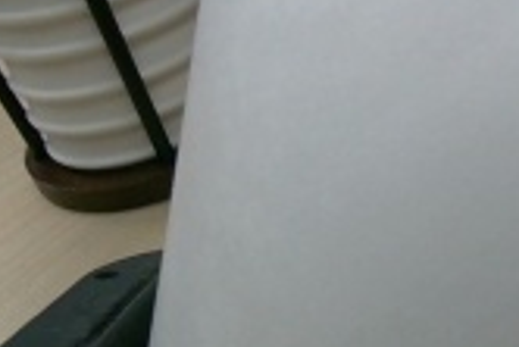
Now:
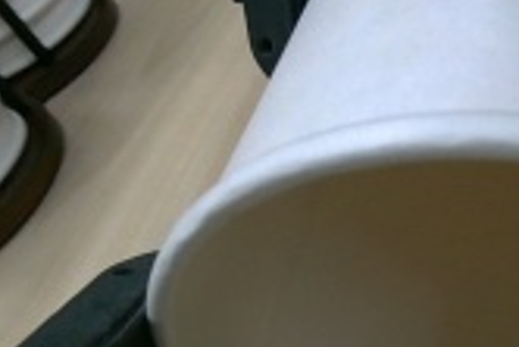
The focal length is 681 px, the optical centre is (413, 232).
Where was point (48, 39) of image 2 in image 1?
hidden
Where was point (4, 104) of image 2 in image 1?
hidden
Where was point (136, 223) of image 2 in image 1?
hidden
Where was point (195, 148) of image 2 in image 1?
hidden
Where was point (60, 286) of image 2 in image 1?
hidden
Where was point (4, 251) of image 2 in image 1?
hidden
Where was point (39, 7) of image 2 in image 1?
out of view
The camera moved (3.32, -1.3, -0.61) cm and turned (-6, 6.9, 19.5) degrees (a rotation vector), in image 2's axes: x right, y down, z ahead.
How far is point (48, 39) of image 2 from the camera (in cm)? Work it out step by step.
Same point in image 1: hidden, so can't triangulate
Depth ≈ 31.4 cm
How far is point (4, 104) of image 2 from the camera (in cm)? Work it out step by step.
Same point in image 1: hidden, so can't triangulate
Depth ≈ 27.9 cm
